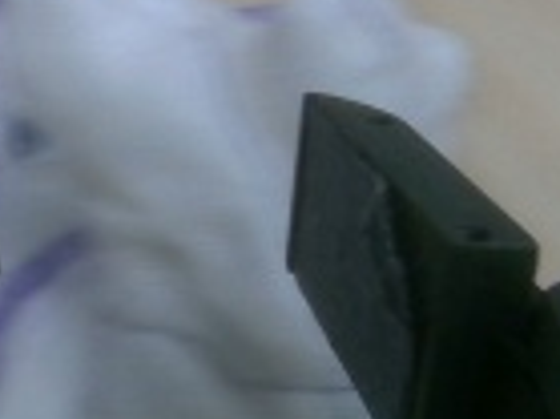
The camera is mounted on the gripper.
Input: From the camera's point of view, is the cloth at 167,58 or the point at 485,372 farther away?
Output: cloth at 167,58
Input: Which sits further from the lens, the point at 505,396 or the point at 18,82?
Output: point at 18,82
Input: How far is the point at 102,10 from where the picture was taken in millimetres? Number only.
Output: 186
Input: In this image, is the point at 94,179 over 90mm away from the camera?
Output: Yes
